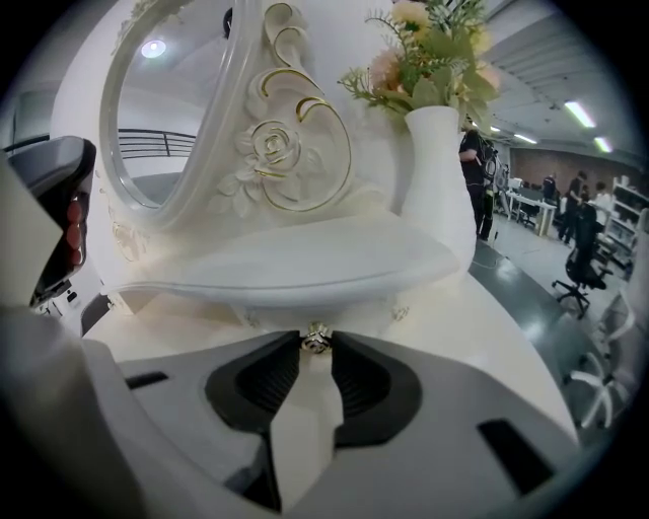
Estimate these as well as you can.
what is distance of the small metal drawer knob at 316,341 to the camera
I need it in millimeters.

103 millimeters

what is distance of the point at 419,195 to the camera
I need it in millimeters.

148 millimeters

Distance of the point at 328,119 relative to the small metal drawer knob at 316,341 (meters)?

0.215 meters

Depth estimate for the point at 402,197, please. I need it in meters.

0.172 meters

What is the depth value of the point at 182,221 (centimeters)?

20.7 centimeters

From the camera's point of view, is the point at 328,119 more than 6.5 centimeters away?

yes

